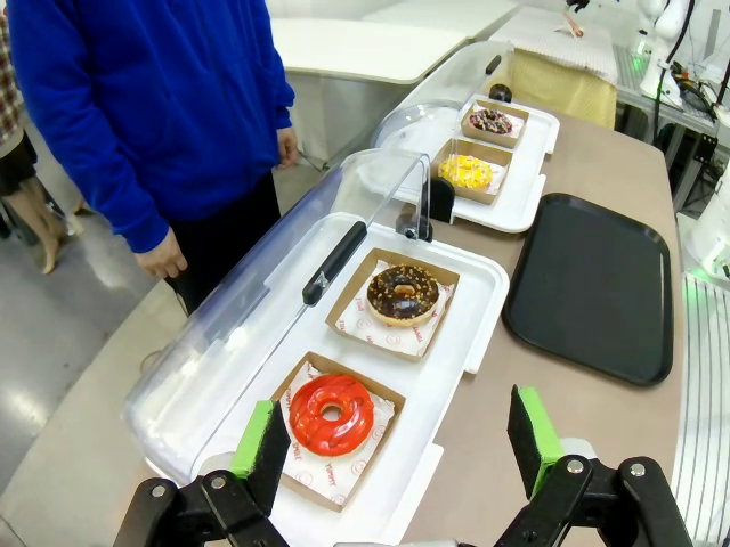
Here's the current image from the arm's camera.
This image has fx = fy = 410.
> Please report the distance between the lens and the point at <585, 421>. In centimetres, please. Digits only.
43.0
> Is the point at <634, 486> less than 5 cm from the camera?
No.
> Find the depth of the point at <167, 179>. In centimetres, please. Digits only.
66.4
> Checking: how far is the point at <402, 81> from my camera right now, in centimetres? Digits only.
107.1
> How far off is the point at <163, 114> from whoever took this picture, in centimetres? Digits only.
57.3
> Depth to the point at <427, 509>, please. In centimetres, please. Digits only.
38.1
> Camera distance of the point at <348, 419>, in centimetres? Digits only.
41.0
